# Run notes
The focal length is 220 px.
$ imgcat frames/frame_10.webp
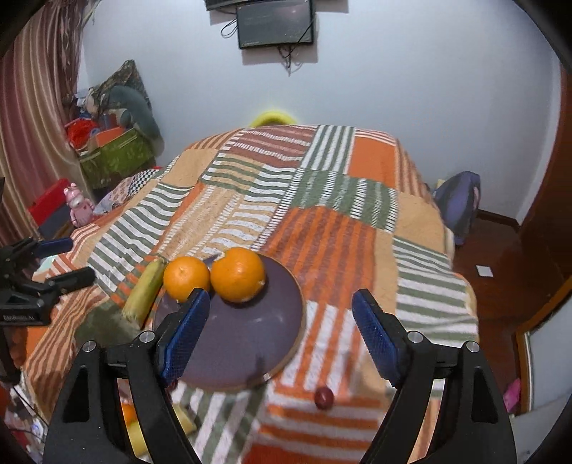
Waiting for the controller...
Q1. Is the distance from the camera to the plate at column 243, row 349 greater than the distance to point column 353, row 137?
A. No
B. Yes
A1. A

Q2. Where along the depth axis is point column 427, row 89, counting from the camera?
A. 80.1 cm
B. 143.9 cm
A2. A

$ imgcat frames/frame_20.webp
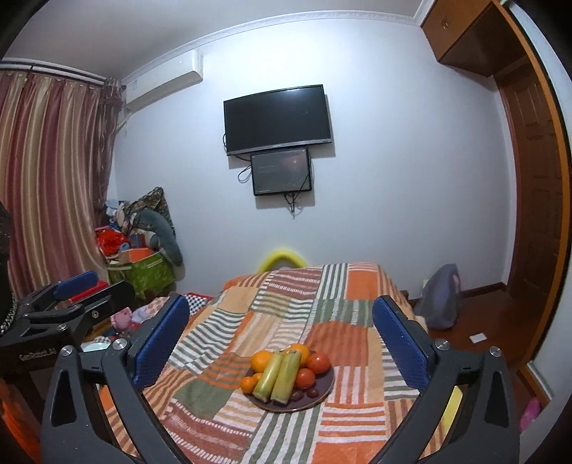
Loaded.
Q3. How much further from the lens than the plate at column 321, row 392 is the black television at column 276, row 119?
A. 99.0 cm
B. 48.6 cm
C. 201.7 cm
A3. A

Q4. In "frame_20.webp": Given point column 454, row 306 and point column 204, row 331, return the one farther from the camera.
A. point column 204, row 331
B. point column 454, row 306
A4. B

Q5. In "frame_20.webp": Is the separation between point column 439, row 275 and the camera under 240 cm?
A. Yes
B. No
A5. A

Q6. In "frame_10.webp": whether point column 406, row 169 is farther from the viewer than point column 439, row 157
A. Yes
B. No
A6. B

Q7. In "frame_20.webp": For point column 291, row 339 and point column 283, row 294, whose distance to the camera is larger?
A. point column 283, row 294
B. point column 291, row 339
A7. A

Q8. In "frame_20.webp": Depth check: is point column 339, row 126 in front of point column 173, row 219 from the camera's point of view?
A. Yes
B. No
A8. A

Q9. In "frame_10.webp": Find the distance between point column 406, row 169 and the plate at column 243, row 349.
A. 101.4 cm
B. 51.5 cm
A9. B

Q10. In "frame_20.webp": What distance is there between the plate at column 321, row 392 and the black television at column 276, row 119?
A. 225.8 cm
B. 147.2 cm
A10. B

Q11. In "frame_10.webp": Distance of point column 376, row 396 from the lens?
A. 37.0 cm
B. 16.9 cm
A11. B

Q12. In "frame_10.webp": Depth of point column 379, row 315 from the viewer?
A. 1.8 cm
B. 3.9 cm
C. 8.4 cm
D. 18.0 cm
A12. C

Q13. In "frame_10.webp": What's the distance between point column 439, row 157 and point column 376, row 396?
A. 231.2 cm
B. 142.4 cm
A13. B

